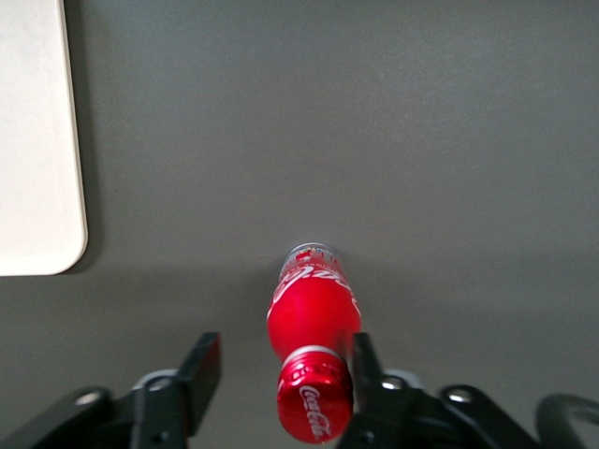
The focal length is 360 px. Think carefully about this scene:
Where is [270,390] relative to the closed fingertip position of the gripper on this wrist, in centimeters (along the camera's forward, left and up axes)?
(14.2, 1.7, -8.4)

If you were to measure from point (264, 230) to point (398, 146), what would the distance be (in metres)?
0.123

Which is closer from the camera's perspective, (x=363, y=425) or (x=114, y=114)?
(x=363, y=425)

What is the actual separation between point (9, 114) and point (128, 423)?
29.0 centimetres

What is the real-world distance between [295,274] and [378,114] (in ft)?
0.488

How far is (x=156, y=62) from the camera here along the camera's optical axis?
27.1 centimetres

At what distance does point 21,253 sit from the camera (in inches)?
11.19

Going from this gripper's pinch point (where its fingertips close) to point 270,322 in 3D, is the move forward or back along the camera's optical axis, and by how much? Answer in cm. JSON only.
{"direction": "forward", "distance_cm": 2.3}

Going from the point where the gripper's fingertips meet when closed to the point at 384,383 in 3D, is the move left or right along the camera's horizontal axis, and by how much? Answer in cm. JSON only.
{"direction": "right", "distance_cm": 3.3}

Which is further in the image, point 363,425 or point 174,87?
point 174,87

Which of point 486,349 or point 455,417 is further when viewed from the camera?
point 486,349

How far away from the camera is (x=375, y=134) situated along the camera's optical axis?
0.913ft

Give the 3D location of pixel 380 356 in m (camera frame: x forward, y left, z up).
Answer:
(0.296, -0.063, -0.108)

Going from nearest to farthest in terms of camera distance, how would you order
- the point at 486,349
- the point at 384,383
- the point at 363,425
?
the point at 363,425 < the point at 384,383 < the point at 486,349

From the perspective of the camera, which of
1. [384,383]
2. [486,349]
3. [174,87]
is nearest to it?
[384,383]

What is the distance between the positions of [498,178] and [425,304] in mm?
116

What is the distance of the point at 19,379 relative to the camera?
29.6 cm

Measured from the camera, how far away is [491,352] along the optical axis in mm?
297

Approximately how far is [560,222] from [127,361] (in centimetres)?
36.9

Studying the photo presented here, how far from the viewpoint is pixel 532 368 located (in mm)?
298

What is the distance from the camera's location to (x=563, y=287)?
0.957 ft

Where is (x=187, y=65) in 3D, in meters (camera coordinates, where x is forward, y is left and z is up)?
(0.271, 0.088, 0.121)

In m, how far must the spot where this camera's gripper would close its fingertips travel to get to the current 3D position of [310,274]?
0.050

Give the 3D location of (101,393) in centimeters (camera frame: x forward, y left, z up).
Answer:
(12.7, 7.2, -6.0)

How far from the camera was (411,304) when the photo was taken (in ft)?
0.958

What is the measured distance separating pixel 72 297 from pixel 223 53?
0.228m

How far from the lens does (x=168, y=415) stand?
96 millimetres
